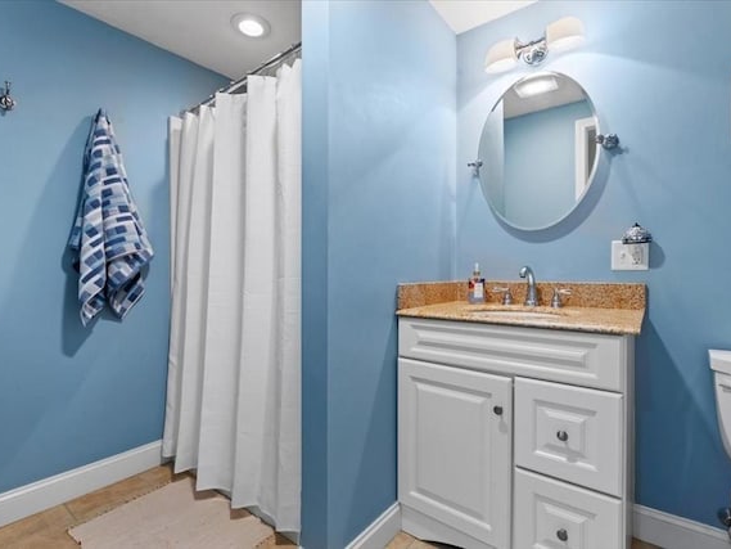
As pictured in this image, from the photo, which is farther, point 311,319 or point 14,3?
point 14,3

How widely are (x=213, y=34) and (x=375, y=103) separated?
111cm

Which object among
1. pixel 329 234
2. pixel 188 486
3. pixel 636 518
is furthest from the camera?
pixel 188 486

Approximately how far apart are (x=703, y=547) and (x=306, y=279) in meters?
1.72

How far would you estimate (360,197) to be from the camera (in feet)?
4.30

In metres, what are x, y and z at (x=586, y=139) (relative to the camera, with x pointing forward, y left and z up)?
(1.56, -0.96, 0.58)

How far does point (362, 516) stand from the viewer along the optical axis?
131 cm

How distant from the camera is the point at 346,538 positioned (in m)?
1.25

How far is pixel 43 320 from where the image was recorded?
1642 mm

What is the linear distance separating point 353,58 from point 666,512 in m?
2.05

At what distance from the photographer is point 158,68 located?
1995 mm

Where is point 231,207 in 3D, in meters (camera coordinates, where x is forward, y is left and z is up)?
(1.66, 0.60, 0.30)

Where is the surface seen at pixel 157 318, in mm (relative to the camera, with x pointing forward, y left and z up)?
(2020, 1134, -238)

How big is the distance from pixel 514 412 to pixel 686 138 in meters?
1.22

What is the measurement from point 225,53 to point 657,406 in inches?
105

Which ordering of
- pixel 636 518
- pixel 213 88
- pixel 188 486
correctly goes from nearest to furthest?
pixel 636 518
pixel 188 486
pixel 213 88

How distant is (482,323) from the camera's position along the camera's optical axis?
1244 millimetres

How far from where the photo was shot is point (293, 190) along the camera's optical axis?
54.8 inches

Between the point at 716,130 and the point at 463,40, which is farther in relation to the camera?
the point at 463,40

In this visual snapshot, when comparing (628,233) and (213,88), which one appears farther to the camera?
(213,88)

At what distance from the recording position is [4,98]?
59.5 inches

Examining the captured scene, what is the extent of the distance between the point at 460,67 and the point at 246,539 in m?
2.38

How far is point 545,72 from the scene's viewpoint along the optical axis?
1658mm
